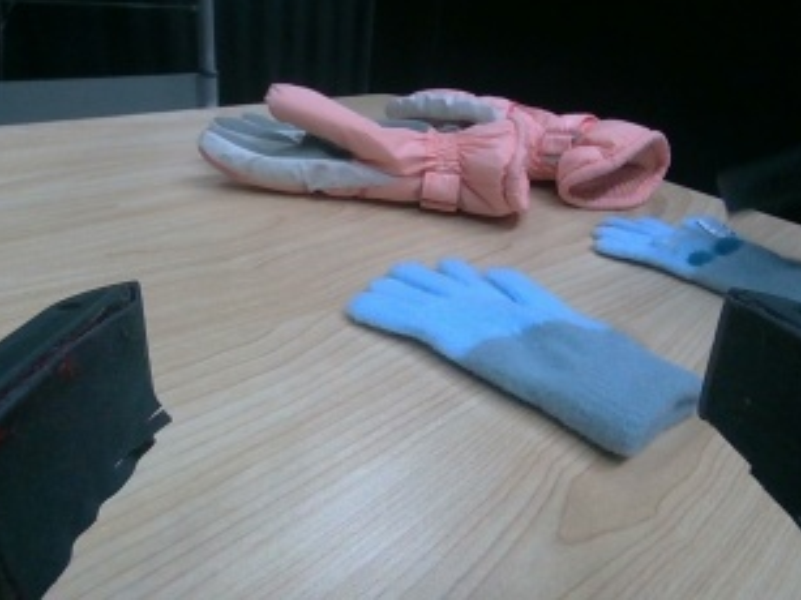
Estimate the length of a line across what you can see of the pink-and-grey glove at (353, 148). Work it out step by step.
Real span ≈ 19.6 cm
Edge pixels: (209, 125), (526, 177)
Apparent span = sqrt((526 - 209)^2 + (177 - 125)^2) = 321 px
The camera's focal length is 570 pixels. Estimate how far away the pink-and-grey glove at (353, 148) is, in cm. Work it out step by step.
Depth = focal length * real span / apparent span = 570 * 19.6 / 321 = 34.8 cm
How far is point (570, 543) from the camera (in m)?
0.155
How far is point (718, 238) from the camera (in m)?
0.325
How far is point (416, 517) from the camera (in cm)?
15.7
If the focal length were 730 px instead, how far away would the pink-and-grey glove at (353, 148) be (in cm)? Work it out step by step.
Depth = focal length * real span / apparent span = 730 * 19.6 / 321 = 44.6 cm
